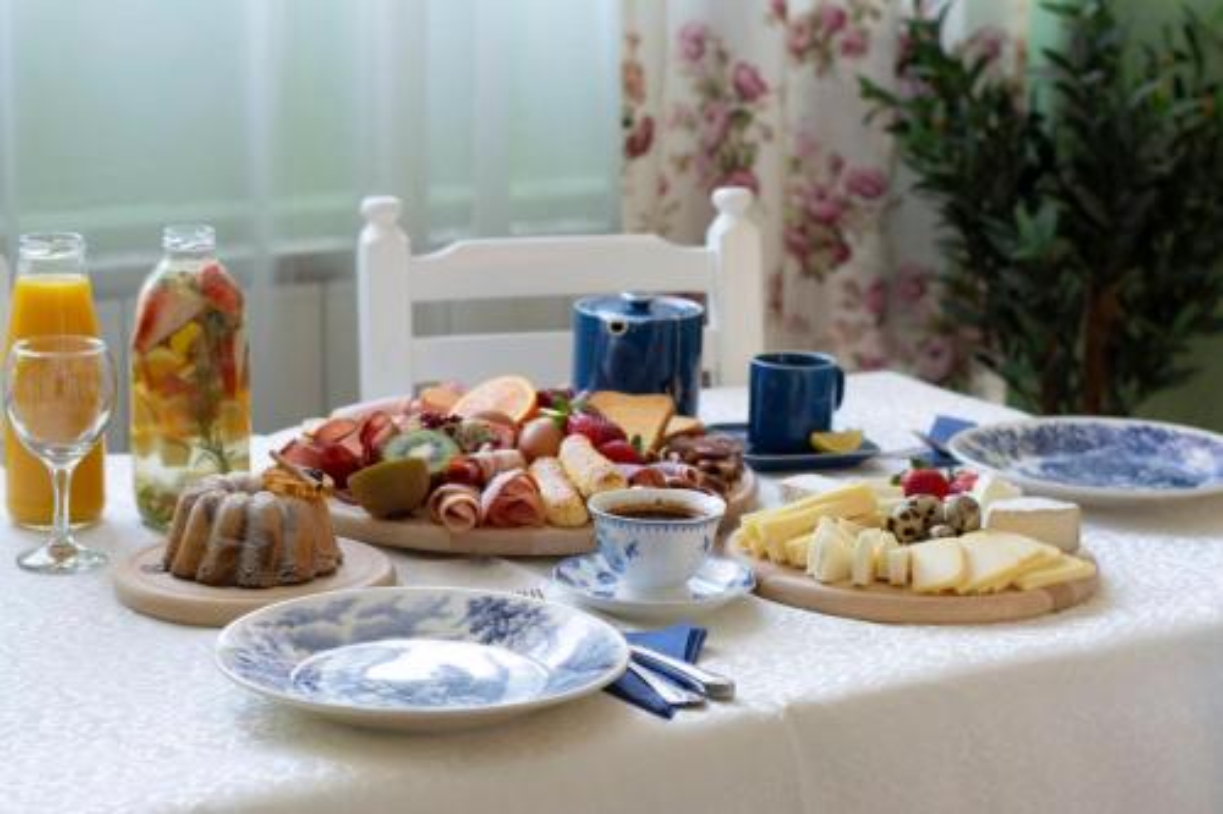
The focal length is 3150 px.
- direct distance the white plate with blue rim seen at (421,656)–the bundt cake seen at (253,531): 180 mm
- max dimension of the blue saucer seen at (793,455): 140 mm
